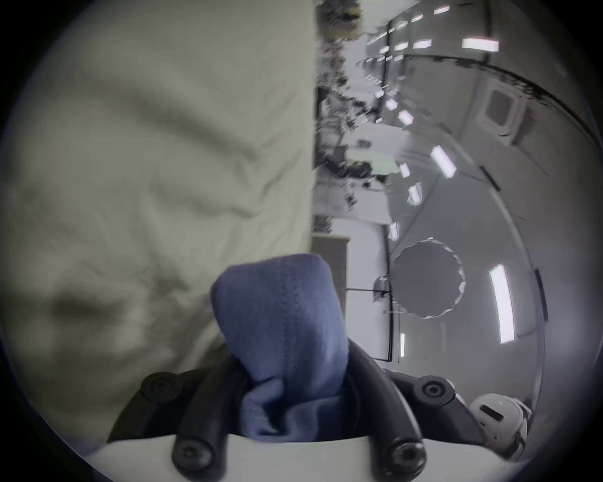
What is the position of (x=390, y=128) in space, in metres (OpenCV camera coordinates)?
(3.088, -3.932, 4.884)

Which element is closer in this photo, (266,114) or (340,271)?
(266,114)

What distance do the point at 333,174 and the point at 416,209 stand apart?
728.9 cm

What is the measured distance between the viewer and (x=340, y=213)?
10.656 feet

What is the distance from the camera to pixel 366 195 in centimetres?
356.8

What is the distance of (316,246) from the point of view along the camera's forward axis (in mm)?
1619

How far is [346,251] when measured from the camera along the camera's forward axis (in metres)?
1.579

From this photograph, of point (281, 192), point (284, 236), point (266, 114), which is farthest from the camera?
point (284, 236)

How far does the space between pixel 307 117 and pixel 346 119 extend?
12.004ft

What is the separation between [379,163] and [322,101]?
6.352 ft

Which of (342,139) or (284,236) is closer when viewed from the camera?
(284,236)

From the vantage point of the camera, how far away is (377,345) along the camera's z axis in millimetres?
5721

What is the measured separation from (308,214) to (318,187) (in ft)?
9.531

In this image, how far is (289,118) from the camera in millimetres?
306

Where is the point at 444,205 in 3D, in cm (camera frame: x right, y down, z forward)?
(559.4, -144.3, 540.9)

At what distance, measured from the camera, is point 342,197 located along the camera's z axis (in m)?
3.553

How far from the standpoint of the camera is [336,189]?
12.211ft

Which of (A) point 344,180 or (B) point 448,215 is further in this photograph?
(B) point 448,215

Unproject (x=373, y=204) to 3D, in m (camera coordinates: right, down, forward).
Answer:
(1.476, -0.776, 3.417)

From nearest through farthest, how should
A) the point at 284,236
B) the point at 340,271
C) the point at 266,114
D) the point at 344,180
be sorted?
1. the point at 266,114
2. the point at 284,236
3. the point at 340,271
4. the point at 344,180

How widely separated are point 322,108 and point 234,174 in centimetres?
406.7

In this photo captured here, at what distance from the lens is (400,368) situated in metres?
5.029

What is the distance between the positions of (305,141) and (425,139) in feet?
22.873
